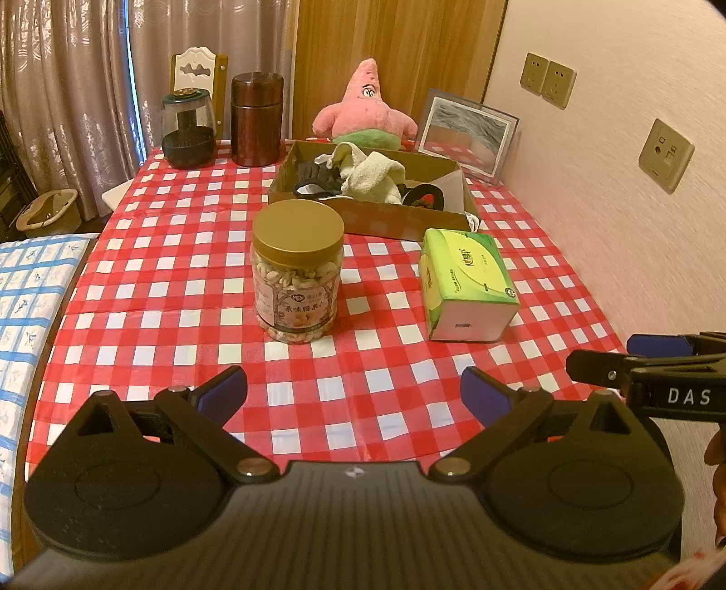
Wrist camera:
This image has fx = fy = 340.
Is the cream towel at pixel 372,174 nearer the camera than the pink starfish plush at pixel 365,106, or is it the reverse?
The cream towel
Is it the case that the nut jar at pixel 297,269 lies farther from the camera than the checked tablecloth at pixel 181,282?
No
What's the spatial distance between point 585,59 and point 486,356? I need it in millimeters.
Approximately 585 mm
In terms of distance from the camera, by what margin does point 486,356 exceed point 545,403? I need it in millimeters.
Approximately 316 mm
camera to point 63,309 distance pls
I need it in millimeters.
Approximately 691 mm
